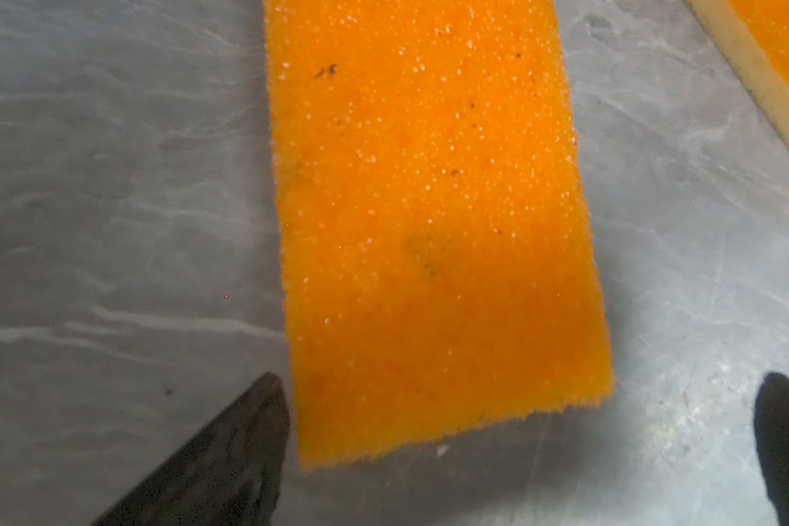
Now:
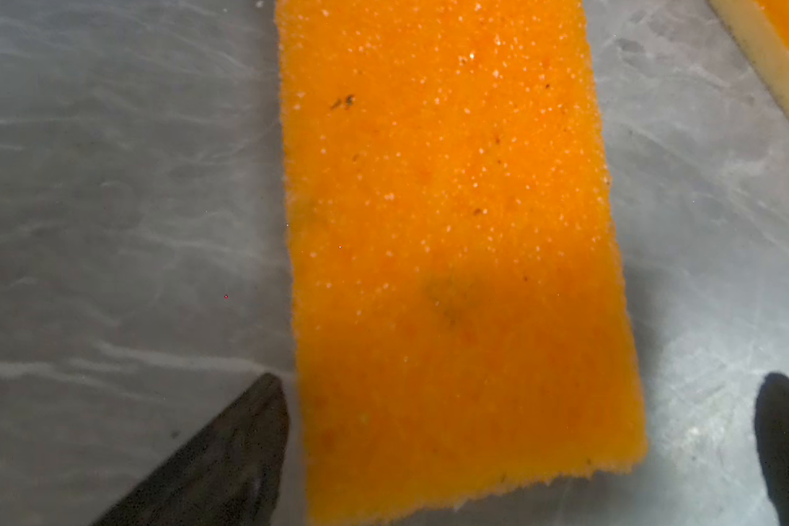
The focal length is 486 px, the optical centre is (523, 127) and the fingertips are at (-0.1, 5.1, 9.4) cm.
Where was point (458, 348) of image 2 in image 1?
[438, 297]
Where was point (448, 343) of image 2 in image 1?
[429, 293]
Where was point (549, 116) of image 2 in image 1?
[520, 83]
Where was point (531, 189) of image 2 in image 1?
[504, 150]
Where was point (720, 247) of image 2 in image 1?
[685, 208]
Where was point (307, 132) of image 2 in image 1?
[293, 99]
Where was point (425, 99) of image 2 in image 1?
[404, 69]
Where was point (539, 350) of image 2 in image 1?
[514, 297]
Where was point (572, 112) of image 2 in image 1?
[542, 79]
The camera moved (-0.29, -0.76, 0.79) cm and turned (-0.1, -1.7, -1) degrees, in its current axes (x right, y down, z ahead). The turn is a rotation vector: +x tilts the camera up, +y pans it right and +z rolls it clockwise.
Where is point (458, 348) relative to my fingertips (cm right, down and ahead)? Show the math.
Same point in image 1: (438, 297)
Lens distortion: small
Corrected for the turn = (438, 297) rotated by (0.1, 1.7, 1) degrees = (450, 294)
Shift in y = 294 - 348 = -54 px
Pixels from centre = 294 - 127 = 167 px
Depth = (focal length * move down - pixels from centre * move ahead) / shift = (486 * (-0.76) - 167 * 0.79) / (-54) = (-369.36 - 131.93) / (-54) = -501.29 / (-54) = 9.3 cm
Right of the camera: about -1.2 cm
Down from the camera: about 4.0 cm
From the fingertips = (right, down, depth) - fingertips = (-1.2, 4.0, 9.3) - (-0.1, 5.1, 9.4) = (-1.1, -1.1, -0.1) cm
Between the fingers? maybe
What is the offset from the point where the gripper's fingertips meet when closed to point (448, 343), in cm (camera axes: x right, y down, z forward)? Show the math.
Same point in image 1: (429, 293)
Lens distortion: small
Corrected for the turn = (429, 293) rotated by (0.1, 1.7, 1) degrees = (441, 290)
Shift in y = 290 - 343 = -53 px
Pixels from centre = 290 - 127 = 163 px
Depth = (focal length * move down - pixels from centre * move ahead) / shift = (486 * (-0.76) - 163 * 0.79) / (-53) = (-369.36 - 128.77) / (-53) = -498.13 / (-53) = 9.4 cm
Right of the camera: about -1.4 cm
Down from the camera: about 3.9 cm
From the fingertips = (right, down, depth) - fingertips = (-1.4, 3.9, 9.4) - (-0.1, 5.1, 9.4) = (-1.3, -1.2, 0.0) cm
Between the fingers? maybe
